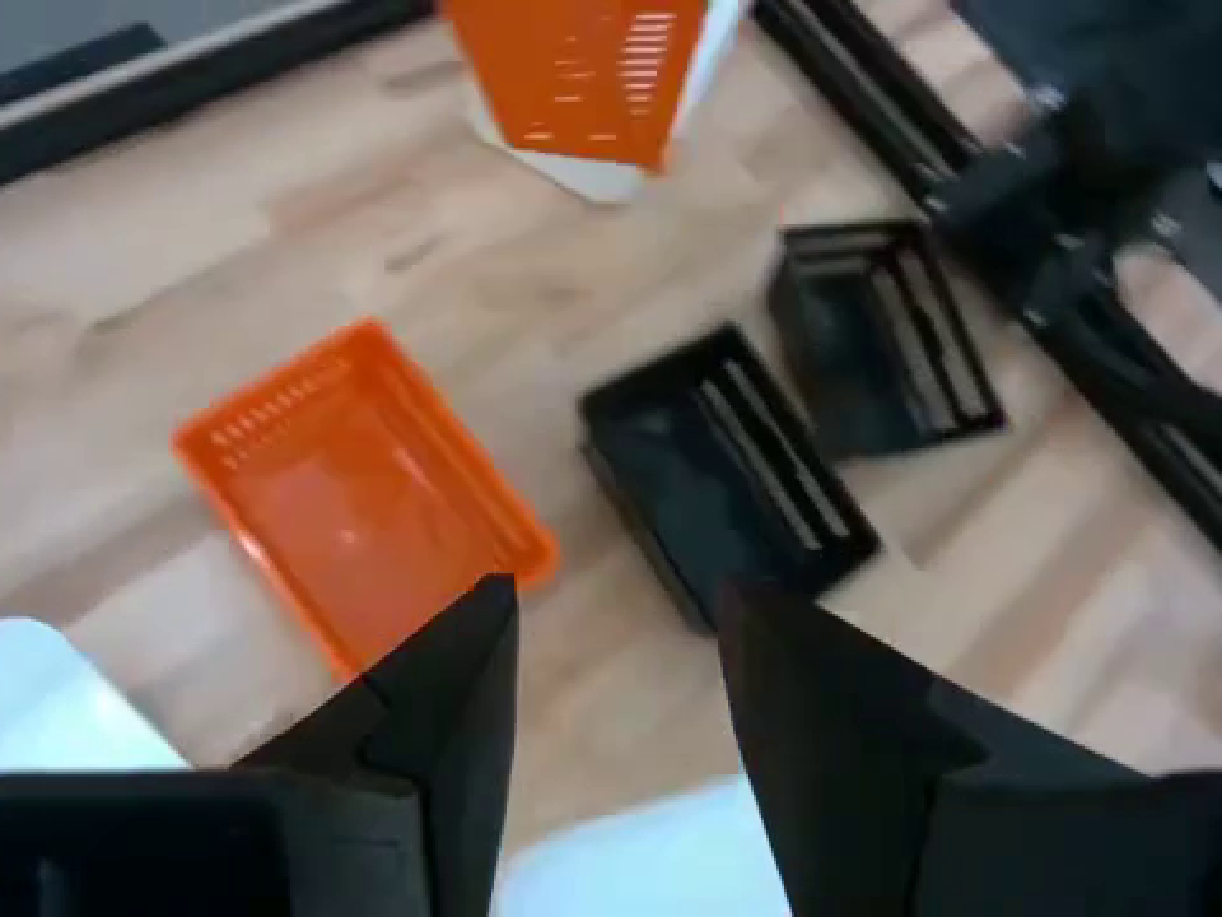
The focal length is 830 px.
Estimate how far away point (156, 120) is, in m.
0.48
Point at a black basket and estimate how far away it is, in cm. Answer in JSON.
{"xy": [882, 357], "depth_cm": 55.9}
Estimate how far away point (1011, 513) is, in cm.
55.3
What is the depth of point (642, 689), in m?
0.45
